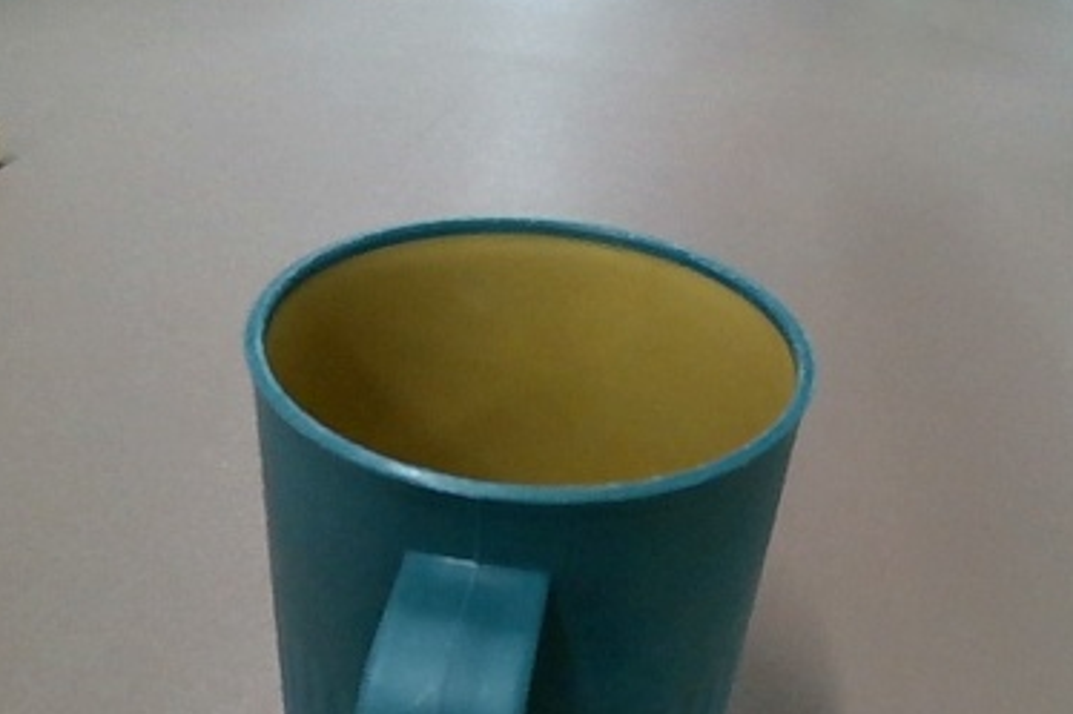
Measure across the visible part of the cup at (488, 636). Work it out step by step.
True size ≈ 6.8 cm
Edge pixels: (282, 658), (750, 609)
Apparent size = √((750 - 282)² + (658 - 609)²) = 471 px
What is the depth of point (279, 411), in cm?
13.6
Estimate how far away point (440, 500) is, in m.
0.126
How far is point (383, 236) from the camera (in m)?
0.181
